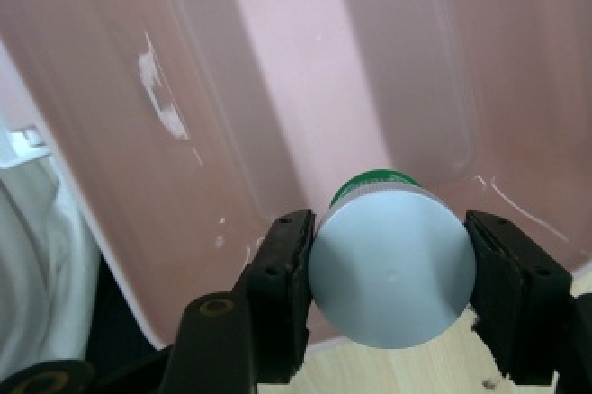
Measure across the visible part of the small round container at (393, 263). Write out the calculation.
Physical size ≈ 3.2 cm
Edges: (331, 322), (445, 207)
Size in pixels = √((445 - 331)² + (322 - 207)²) = 162 px
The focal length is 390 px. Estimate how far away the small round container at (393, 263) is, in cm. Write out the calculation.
Depth = focal length × physical size / size in pixels = 390 × 3.2 / 162 = 7.7 cm
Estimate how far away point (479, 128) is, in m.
0.232
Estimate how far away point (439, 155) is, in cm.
23.5
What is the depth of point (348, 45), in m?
0.219
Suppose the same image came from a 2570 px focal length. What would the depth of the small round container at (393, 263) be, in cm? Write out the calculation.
Depth = focal length × physical size / size in pixels = 2570 × 3.2 / 162 = 50.8 cm
